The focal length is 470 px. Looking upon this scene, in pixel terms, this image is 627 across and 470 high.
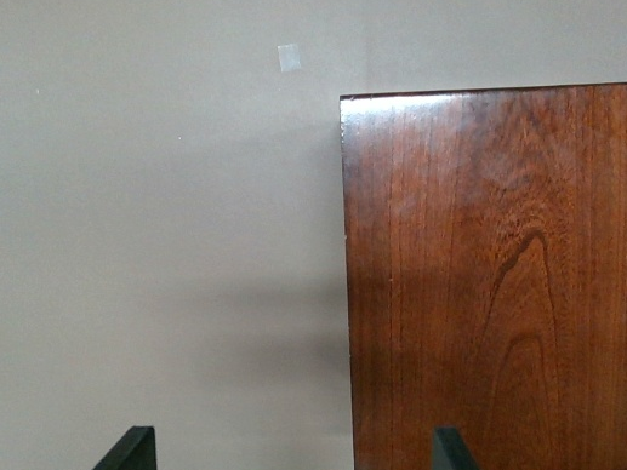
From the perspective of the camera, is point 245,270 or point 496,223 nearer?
point 496,223

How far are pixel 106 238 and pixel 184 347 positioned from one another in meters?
0.176

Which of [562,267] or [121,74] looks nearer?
[562,267]

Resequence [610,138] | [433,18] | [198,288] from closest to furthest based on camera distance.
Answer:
[610,138] < [433,18] < [198,288]

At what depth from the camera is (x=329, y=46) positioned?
57.0 centimetres

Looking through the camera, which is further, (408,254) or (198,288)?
(198,288)

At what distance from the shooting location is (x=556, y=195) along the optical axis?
37.7cm

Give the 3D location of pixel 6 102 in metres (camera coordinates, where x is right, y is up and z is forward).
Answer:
(-0.381, 0.164, 0.597)

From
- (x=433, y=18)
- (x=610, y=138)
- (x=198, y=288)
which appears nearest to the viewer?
(x=610, y=138)

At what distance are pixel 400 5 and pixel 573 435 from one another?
0.493m

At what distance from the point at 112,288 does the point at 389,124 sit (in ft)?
1.444

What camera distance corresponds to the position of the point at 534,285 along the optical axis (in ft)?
1.272

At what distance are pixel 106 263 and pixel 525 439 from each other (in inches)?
20.87

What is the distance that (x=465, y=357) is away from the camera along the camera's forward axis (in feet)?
1.311

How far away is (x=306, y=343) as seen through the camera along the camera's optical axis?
2.034ft

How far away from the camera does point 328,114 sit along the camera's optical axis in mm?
581

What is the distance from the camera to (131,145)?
59.7 centimetres

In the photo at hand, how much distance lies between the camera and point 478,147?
375mm

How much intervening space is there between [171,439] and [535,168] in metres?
0.578

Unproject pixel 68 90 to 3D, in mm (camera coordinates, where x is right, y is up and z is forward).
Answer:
(-301, 178, 592)

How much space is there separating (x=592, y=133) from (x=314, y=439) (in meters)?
0.503

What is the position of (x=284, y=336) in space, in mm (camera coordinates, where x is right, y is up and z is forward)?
(-38, -135, 620)

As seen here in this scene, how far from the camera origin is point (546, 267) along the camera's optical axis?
1.263 ft
